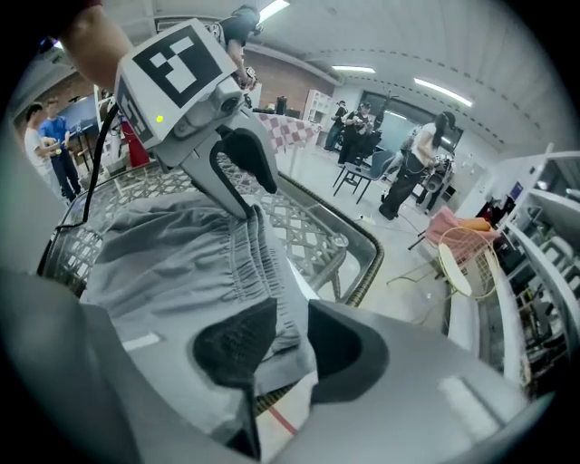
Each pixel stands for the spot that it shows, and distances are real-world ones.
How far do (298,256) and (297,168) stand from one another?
2050mm

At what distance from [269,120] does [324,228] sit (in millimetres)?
1223

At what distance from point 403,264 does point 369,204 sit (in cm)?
105.0

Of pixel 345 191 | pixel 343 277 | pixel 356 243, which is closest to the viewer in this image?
pixel 343 277

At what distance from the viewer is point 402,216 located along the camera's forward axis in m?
1.969

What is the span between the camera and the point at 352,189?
2.120 metres

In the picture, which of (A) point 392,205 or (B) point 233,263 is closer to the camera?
(B) point 233,263

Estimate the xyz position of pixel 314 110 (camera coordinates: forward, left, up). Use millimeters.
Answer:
(3749, -772, 4190)

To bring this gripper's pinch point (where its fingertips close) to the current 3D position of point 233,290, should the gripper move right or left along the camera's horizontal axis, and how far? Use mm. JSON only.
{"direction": "left", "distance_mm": 60}

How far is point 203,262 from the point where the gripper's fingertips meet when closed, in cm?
11.9

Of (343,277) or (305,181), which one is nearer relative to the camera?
(343,277)

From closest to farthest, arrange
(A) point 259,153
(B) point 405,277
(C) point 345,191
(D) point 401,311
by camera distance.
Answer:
(A) point 259,153
(D) point 401,311
(B) point 405,277
(C) point 345,191

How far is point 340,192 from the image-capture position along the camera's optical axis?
194.2cm

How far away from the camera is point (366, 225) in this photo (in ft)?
4.970

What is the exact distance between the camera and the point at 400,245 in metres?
1.406

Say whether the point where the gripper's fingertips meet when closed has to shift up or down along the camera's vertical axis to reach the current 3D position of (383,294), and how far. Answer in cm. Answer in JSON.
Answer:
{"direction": "down", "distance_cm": 46.0}

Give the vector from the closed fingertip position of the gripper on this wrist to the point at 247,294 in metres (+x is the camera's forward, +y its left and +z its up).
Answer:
(0.033, 0.042, -0.017)

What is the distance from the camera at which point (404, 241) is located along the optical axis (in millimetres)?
1478

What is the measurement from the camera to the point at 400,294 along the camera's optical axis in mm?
943

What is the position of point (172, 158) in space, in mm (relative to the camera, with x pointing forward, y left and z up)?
(92, 109, 68)

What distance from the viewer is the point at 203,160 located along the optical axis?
0.116 m

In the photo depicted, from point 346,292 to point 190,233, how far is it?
9.65 inches

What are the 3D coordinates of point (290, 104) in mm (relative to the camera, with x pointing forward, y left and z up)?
(3401, 37, 4031)

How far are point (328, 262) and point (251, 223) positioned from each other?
132mm

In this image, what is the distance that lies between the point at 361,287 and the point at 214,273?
20.0cm

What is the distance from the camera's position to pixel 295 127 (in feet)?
3.467

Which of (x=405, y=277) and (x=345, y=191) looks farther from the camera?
(x=345, y=191)
